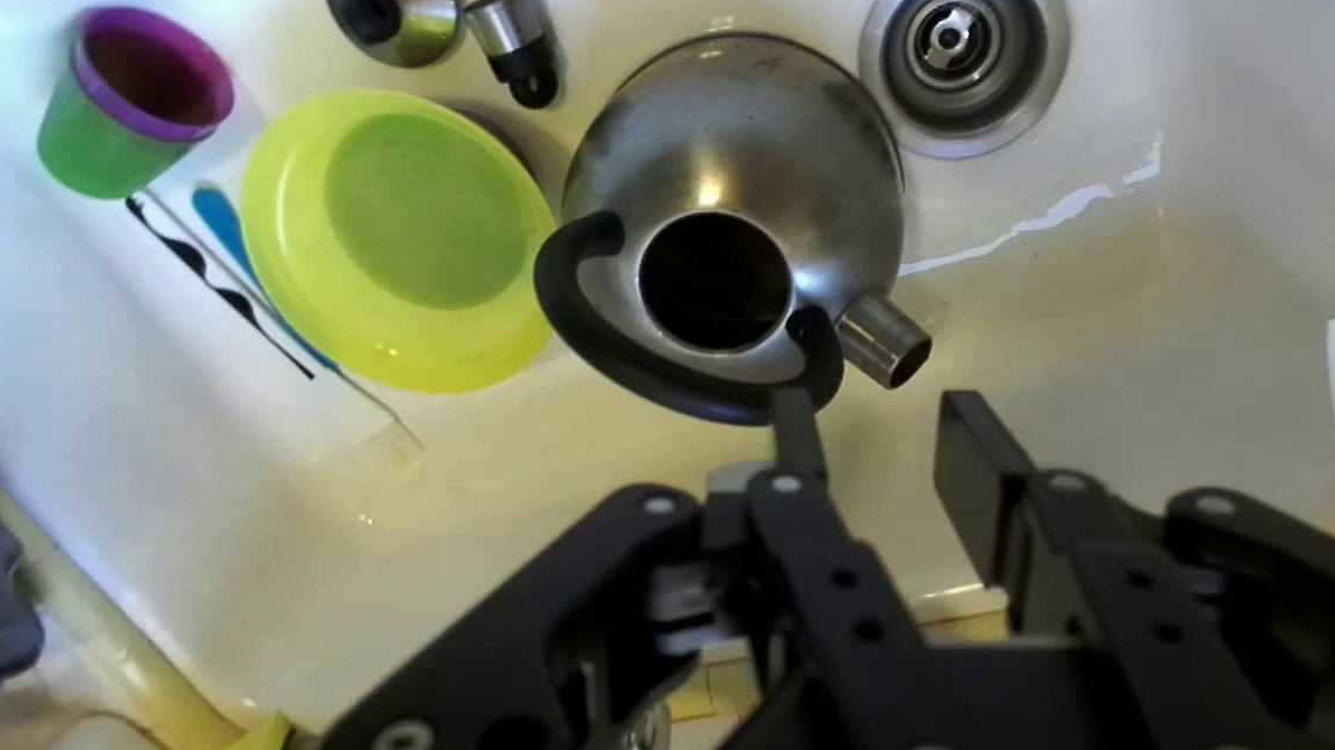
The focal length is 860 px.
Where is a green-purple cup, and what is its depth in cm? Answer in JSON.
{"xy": [121, 110], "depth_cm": 45.3}
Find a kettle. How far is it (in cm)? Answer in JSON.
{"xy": [744, 122], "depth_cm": 39.7}
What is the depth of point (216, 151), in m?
0.541
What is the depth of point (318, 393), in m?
0.629
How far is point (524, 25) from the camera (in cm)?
45.8
